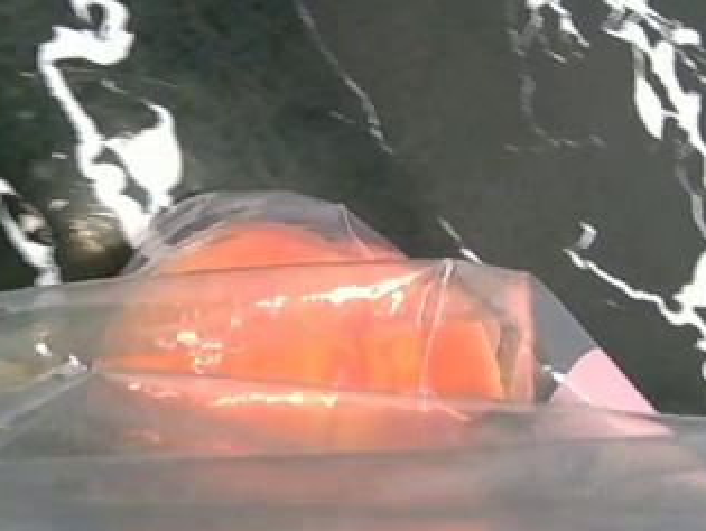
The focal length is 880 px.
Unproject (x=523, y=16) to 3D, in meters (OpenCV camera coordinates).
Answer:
(0.044, -0.065, 0.233)

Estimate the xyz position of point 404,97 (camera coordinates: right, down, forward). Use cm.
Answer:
(1.3, -4.2, 22.2)

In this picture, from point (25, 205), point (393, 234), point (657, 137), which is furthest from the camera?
point (657, 137)

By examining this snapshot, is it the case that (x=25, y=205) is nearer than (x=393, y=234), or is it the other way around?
(x=25, y=205)

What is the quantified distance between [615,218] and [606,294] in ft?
0.070

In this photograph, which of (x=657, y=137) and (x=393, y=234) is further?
(x=657, y=137)

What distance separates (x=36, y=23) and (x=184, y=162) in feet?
0.143

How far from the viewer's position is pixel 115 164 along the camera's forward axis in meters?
0.196

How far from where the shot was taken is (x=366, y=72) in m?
0.218

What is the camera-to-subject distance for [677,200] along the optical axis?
10.03 inches

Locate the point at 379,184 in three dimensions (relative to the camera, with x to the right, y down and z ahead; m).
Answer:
(0.006, -0.020, 0.221)

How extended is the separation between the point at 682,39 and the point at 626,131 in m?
0.032

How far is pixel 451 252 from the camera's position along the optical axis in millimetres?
228

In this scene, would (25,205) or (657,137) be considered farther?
(657,137)

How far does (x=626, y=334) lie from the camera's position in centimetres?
25.1

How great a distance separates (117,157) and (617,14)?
5.53 inches

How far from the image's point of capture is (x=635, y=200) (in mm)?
250

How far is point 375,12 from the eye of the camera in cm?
21.8

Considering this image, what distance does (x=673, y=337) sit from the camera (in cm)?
25.7

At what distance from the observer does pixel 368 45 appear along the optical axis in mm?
218

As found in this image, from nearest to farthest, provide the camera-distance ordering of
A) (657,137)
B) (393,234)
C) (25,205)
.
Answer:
(25,205), (393,234), (657,137)

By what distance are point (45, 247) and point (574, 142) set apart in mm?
140

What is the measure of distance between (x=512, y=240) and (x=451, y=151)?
3.0 cm
